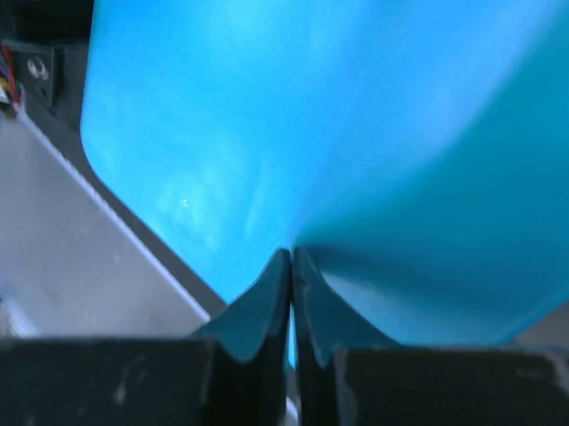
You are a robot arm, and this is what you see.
Looking at this photo, would you say the spot at x=445, y=150 is nearer to the camera than the spot at x=104, y=310?
Yes
Now determine: the spot at x=75, y=145 or the spot at x=170, y=4, which is farther from the camera?
spot at x=75, y=145
What distance is the spot at x=424, y=116 from the camera at (millimetres)?
116
how far the spot at x=104, y=310 from the spot at x=445, y=150
I need it in millimetres.
404
